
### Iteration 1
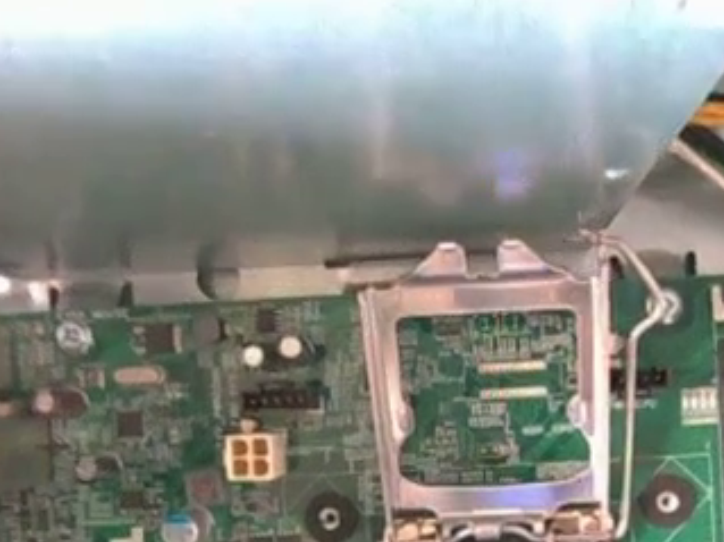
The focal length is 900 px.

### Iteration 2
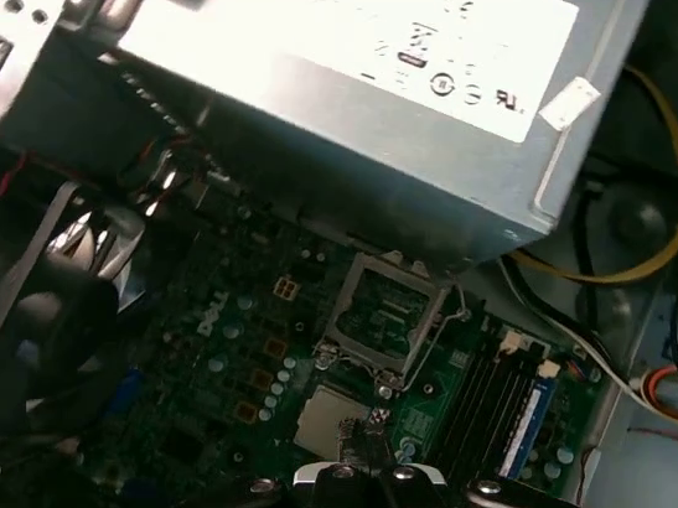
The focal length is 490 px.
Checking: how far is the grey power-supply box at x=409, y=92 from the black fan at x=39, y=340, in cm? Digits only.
13.7
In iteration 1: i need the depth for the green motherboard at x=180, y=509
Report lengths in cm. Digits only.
20.4

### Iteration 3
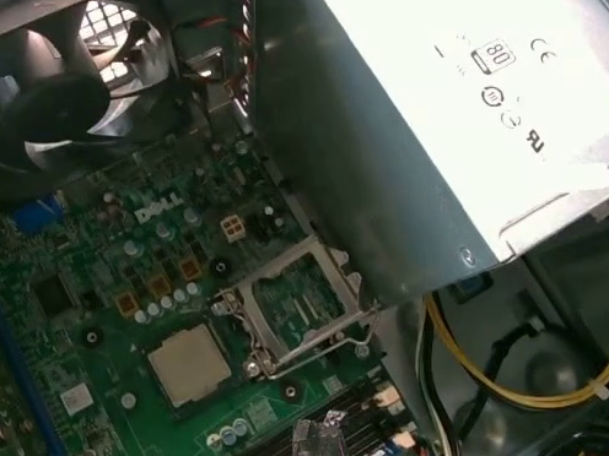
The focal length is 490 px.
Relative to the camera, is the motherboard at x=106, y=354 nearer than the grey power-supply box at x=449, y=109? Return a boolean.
false
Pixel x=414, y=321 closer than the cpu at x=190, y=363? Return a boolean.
false
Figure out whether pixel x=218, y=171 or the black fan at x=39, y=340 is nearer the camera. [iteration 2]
black fan at x=39, y=340
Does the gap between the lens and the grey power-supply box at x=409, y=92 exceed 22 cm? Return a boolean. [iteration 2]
false
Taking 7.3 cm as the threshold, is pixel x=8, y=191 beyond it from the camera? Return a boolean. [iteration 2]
true
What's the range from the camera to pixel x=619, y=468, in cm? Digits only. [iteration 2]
26.1
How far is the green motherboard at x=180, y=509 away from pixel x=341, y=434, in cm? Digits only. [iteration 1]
4.0
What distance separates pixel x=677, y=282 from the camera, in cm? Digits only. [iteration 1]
19.5
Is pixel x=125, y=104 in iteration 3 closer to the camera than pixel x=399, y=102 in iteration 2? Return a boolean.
false
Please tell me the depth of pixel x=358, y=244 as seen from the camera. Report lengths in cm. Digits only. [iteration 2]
28.0
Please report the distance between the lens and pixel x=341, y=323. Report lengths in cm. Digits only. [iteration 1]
20.4
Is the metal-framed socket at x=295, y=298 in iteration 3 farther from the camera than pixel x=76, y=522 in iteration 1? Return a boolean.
true
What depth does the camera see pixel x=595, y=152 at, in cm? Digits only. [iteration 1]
12.1
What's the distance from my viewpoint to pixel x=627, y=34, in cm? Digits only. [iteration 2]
13.1
